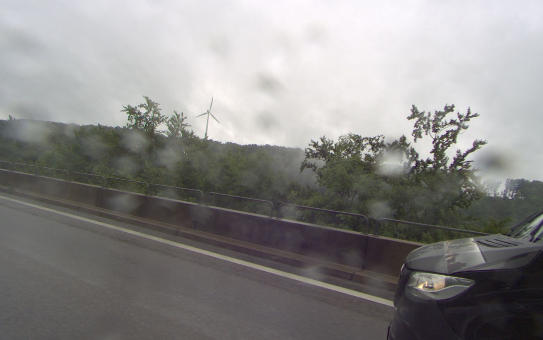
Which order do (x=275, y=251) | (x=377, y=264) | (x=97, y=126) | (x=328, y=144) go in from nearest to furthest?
(x=377, y=264), (x=275, y=251), (x=328, y=144), (x=97, y=126)

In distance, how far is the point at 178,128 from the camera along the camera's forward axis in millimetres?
25011

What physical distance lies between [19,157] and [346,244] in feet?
123

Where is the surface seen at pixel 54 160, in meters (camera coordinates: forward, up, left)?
(34.26, 0.83, 21.25)

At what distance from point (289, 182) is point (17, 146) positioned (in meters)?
35.2

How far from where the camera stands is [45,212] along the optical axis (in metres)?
10.6

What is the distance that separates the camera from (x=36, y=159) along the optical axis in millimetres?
35427

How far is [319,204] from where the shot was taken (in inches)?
596

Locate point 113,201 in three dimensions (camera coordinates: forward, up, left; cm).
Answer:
(1205, -105, 553)

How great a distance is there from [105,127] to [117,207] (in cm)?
1628

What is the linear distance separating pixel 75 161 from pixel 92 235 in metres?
19.2

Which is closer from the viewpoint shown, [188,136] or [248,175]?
[248,175]

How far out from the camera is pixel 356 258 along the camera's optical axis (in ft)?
23.5

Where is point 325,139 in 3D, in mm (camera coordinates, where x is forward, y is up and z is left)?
(19775, 1685, -3109)

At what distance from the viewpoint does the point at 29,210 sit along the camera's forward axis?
1089cm

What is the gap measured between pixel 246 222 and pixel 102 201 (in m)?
6.59

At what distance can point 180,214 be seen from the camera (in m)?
10.2

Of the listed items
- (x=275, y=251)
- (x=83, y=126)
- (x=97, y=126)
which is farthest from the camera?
(x=83, y=126)

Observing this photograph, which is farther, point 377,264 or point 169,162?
point 169,162

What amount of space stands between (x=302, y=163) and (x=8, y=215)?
13.0 meters

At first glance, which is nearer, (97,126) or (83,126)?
(97,126)

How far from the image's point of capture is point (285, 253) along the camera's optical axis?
797cm

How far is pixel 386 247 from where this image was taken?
686 centimetres
